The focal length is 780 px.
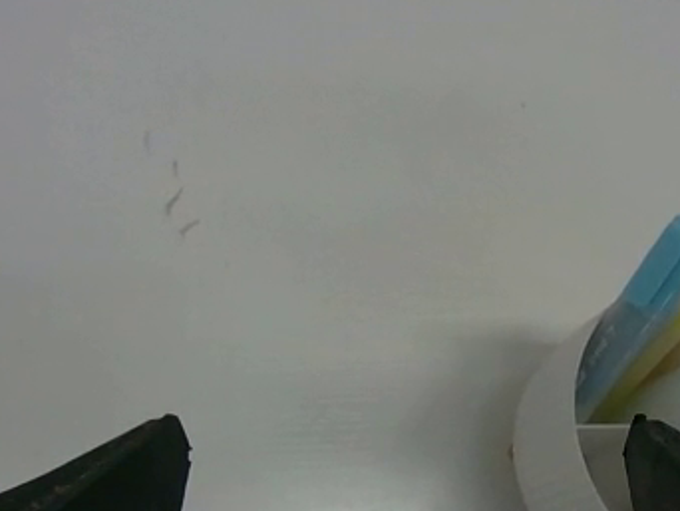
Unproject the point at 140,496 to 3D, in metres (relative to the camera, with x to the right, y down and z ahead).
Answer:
(-0.033, 0.040, 0.129)

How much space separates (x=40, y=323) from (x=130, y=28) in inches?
7.29

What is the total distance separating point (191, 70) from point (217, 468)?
0.763ft

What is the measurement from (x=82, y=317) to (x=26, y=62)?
5.97 inches

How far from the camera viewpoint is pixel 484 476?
0.405 meters

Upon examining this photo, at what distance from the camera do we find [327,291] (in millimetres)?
435

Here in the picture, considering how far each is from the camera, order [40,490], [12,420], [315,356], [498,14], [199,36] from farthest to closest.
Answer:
[498,14]
[199,36]
[315,356]
[12,420]
[40,490]

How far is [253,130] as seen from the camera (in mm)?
470

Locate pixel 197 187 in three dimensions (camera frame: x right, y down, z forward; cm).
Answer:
(-7.6, -3.6, 44.7)

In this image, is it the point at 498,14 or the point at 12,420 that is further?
the point at 498,14

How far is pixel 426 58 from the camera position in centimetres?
52.0

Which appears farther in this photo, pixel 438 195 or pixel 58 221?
pixel 438 195

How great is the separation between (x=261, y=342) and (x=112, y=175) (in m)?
0.121

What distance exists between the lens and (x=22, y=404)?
1.246ft

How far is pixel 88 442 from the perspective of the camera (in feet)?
1.239

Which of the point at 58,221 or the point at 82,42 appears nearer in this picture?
the point at 58,221

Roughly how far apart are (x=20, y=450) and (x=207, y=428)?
3.30 inches

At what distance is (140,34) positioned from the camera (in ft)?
1.581

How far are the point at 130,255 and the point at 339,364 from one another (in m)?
0.122

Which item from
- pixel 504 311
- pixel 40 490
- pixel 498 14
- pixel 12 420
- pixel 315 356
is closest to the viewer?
pixel 40 490

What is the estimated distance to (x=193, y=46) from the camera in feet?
1.595

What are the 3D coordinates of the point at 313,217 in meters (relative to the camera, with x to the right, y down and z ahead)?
(-0.014, -0.020, 0.453)

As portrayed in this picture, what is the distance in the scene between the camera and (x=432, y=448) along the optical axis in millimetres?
407
